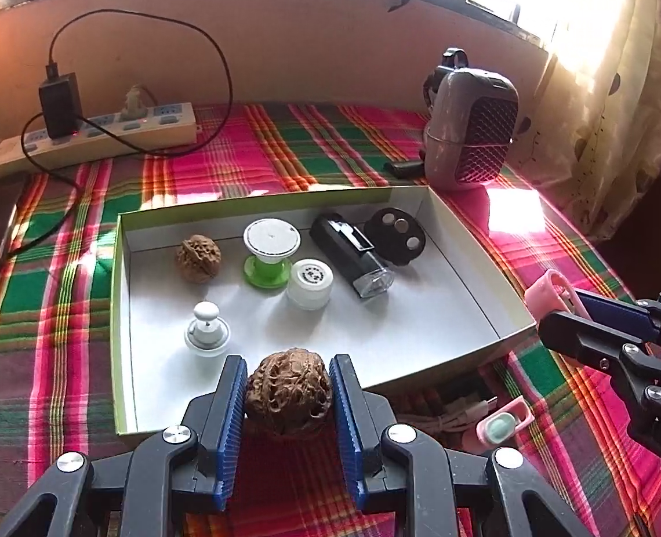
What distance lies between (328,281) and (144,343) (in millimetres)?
114

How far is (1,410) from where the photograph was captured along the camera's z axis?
12.3 centimetres

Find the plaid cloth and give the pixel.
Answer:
[43,298]

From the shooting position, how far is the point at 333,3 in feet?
1.276

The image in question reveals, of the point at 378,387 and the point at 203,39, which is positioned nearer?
the point at 378,387

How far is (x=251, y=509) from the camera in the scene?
13.3 centimetres

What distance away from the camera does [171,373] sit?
17.0 cm

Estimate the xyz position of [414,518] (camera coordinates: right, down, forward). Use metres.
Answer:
(0.017, 0.046, 0.053)

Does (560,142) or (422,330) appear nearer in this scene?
(422,330)

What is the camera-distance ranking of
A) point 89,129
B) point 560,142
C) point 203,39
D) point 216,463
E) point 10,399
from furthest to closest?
point 560,142, point 203,39, point 89,129, point 10,399, point 216,463

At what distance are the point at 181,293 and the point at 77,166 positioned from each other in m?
0.226

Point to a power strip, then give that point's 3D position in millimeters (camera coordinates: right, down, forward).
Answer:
[95,138], at (-238, -137, 293)

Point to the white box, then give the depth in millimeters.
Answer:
[472,251], 253 millimeters

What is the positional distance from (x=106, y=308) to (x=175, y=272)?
5.1cm

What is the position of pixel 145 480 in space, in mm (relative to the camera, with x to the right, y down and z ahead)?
(-36, 43, 56)

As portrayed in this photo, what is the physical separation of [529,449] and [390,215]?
192 mm

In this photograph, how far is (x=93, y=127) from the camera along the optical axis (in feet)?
1.007

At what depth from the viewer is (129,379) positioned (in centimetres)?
15.4

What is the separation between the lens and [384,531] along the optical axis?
0.136 metres

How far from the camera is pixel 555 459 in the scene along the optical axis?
0.172 m
